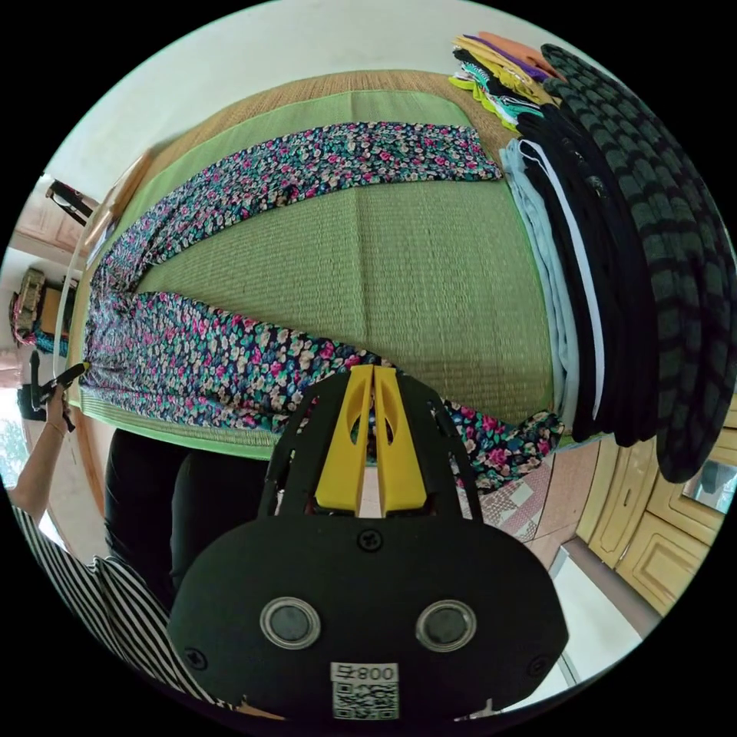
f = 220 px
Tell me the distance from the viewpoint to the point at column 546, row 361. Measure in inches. 7.1 in.
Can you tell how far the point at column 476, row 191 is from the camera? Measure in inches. 7.5 in.
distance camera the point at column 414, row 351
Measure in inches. 7.6 in.
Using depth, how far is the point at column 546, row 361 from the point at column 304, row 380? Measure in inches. 9.6 in.
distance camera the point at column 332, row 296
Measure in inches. 8.0 in.
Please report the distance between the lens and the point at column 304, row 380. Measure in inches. 7.6 in.
